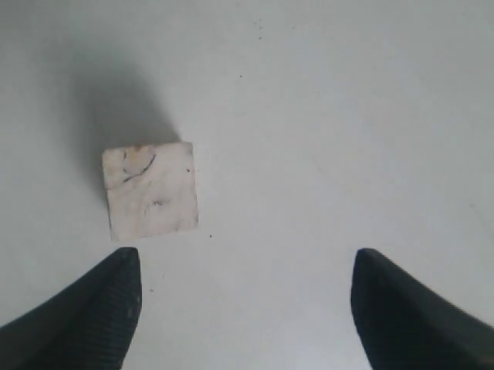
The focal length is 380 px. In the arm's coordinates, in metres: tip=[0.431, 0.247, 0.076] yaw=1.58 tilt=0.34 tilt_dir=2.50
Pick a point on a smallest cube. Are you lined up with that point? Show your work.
Smallest cube: at (149, 190)
Where the gripper would land: (206, 211)
Offset right in the image ≈ -0.030 m
Offset up in the image ≈ 0.017 m
Image right, in the arm's axes = (cos(yaw), sin(yaw)) = (cos(1.58), sin(1.58)) = (-0.009, 1.000)
Image up, in the arm's axes = (-sin(yaw), cos(yaw)) = (-1.000, -0.009)
Move = offset right × image right + offset up × image up = -0.030 × (-0.009, 1.000) + 0.017 × (-1.000, -0.009) = (-0.017, -0.030) m
Target = tip + move = (0.431, 0.247) + (-0.017, -0.030) = (0.414, 0.217) m
Length of the move = √((-0.017)² + (-0.030)²) = 0.034 m
Lined up (within 0.02 m)? 0.034 ≥ 0.02, so no
